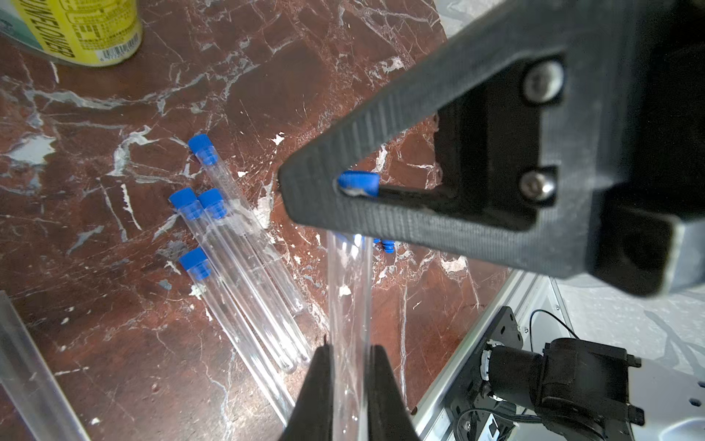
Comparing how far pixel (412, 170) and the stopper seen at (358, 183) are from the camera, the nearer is the stopper seen at (358, 183).
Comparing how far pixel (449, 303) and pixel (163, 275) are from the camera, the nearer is pixel (163, 275).
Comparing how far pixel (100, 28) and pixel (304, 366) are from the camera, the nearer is pixel (100, 28).
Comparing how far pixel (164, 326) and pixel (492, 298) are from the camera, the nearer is pixel (164, 326).
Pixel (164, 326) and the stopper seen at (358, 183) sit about 18.4cm from each other.
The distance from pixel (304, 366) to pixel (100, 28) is 26.7cm.
